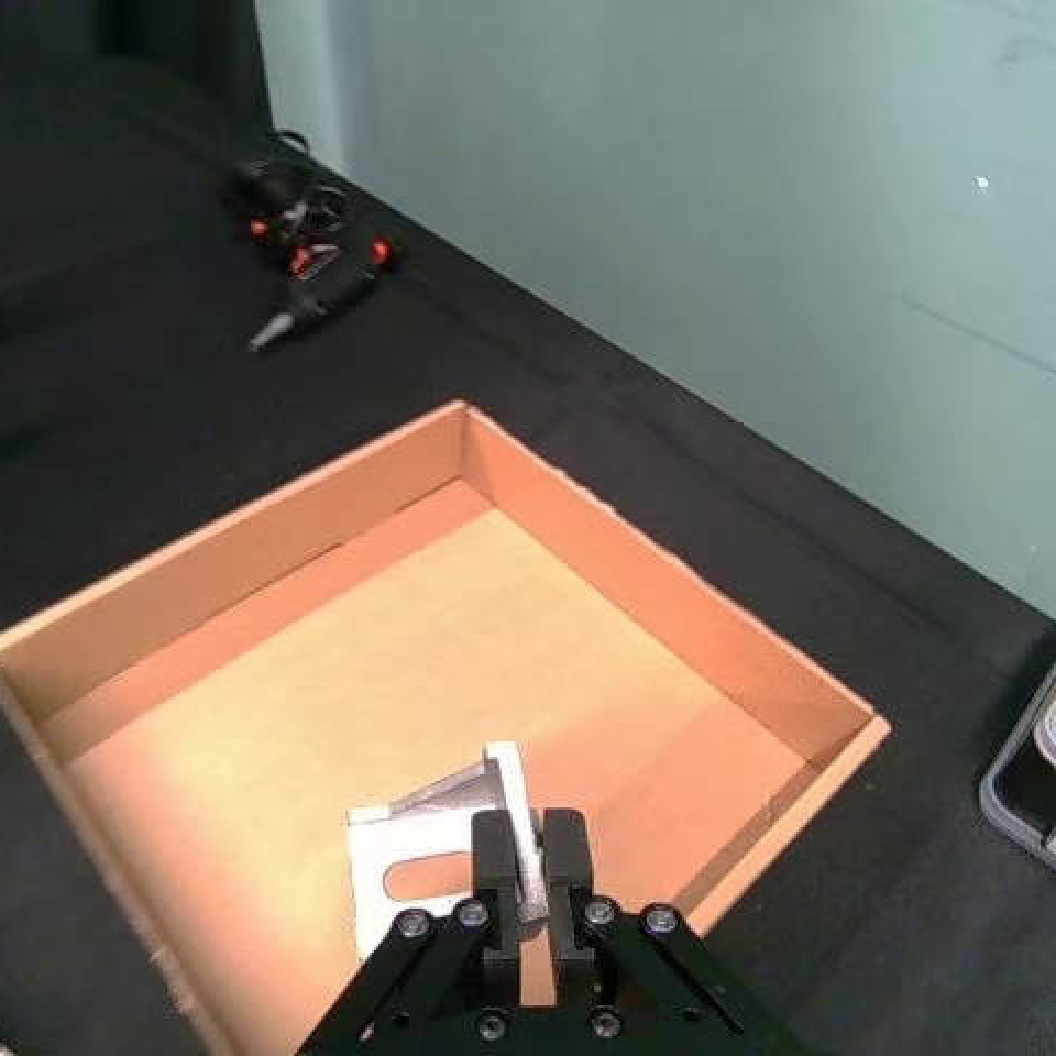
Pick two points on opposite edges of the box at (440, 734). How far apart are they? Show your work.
True size: about 21.2 cm
Opposite edges: (122, 900), (716, 592)
Apparent size = sqrt((716 - 122)^2 + (900 - 592)^2) = 669 px
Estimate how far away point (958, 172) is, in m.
0.546
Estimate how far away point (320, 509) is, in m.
0.335
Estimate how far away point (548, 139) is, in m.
0.801
